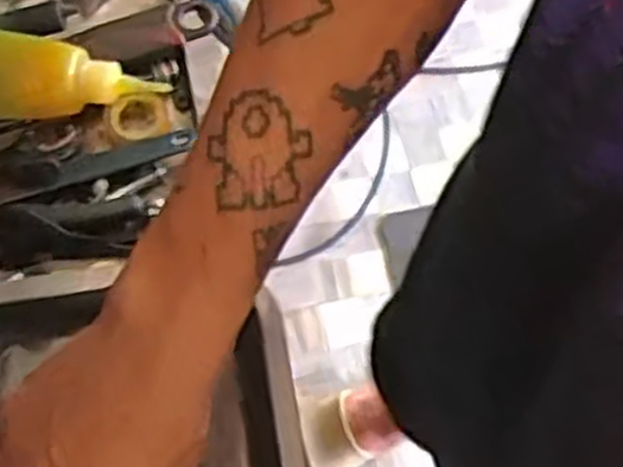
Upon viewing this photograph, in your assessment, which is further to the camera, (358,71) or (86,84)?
(86,84)

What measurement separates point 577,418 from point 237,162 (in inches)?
7.63

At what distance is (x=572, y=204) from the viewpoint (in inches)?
14.91

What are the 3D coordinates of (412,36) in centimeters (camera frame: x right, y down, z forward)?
(4.0, -8.0, 36.8)

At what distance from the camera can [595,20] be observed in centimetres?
33.9

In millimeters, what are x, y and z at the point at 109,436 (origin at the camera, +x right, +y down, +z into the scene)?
(-82, 82, 371)

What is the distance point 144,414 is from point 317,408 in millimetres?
1112

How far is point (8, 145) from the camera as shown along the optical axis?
1.859ft

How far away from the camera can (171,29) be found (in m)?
0.580

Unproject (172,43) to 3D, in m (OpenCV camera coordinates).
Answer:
(-0.091, -0.125, 0.584)

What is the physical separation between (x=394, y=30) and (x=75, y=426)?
8.17 inches

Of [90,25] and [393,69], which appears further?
[90,25]

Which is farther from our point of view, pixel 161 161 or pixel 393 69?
pixel 161 161

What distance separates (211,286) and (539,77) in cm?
15.7

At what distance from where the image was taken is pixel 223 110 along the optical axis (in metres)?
0.370

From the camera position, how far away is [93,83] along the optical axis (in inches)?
21.65

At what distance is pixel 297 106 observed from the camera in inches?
14.23

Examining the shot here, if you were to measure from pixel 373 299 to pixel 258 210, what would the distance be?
44.81 inches

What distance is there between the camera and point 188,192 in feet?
1.228

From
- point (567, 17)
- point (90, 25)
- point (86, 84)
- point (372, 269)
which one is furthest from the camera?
point (372, 269)

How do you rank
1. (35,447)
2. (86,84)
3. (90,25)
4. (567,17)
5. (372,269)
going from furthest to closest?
(372,269) > (90,25) > (86,84) > (35,447) > (567,17)

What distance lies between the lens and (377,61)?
1.194 ft

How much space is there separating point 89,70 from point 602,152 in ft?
1.061
